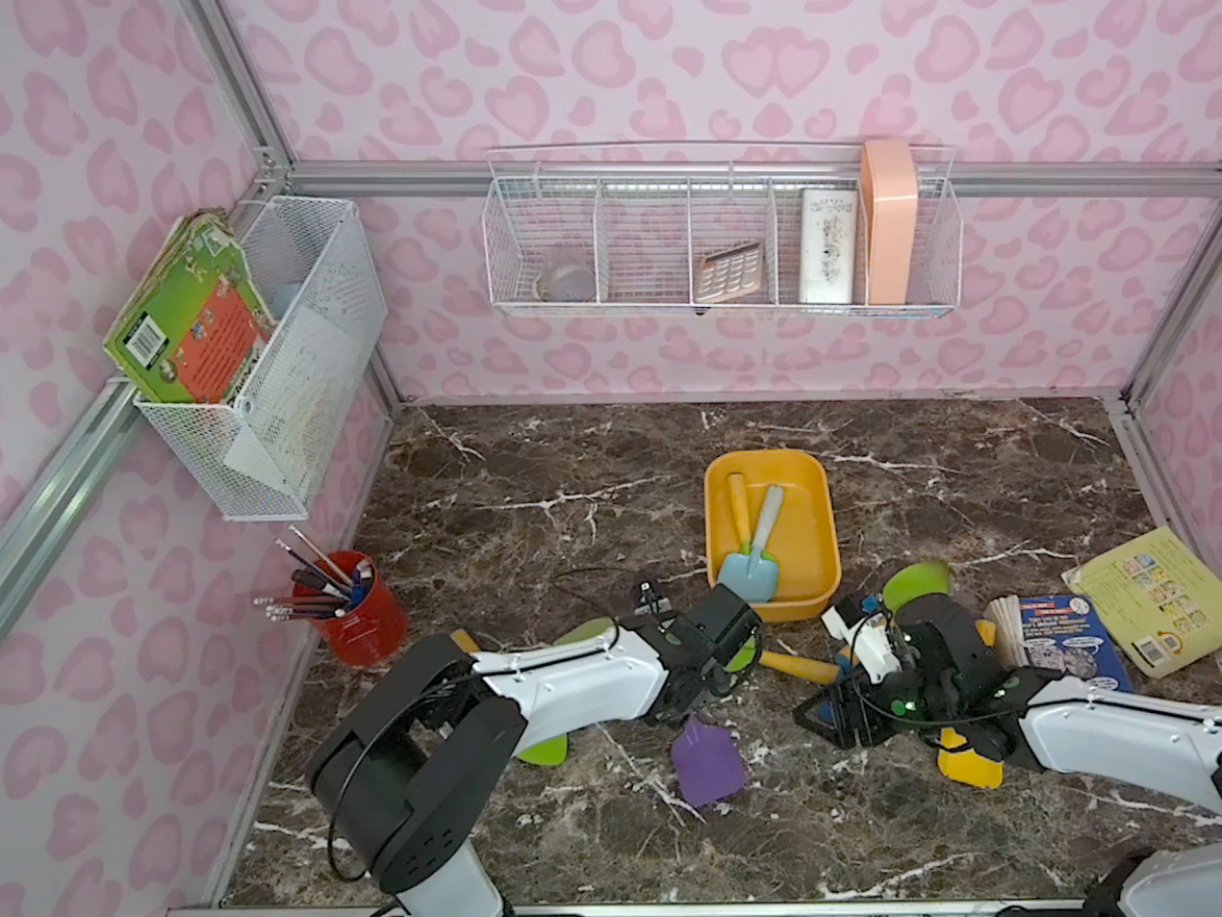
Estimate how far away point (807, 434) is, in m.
1.20
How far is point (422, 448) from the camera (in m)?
1.18
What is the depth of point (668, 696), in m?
0.66
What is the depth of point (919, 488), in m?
1.12
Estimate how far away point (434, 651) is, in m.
0.50
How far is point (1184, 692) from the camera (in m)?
0.92
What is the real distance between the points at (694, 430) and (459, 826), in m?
0.78
